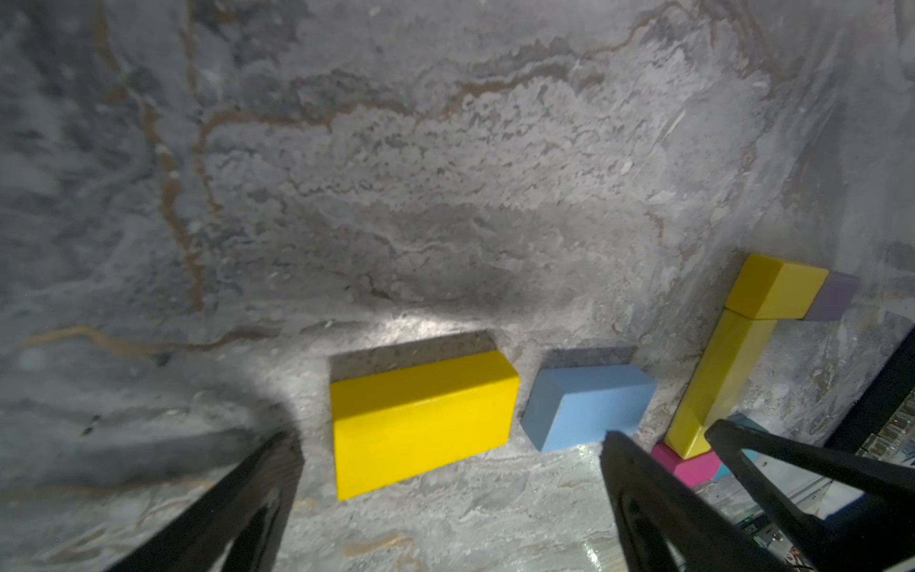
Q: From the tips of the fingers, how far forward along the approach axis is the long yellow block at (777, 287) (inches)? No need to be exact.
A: Approximately 3 inches.
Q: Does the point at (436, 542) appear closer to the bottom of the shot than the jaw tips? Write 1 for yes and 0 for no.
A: 1.
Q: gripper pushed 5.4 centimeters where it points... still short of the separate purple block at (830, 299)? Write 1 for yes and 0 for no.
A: 1
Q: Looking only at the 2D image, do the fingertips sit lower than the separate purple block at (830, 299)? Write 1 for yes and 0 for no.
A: 1.
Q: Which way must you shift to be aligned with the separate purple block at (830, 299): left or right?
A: Going by the photo, right.
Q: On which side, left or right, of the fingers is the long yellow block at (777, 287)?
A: The long yellow block at (777, 287)? right.
